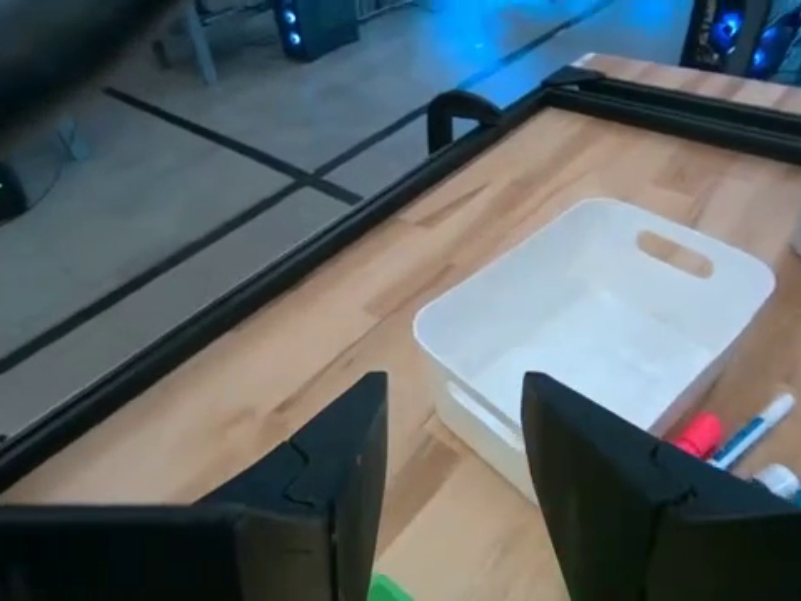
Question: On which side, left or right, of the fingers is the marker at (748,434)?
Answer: Right

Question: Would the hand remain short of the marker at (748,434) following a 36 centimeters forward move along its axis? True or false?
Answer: False

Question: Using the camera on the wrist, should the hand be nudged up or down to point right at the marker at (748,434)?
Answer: Down

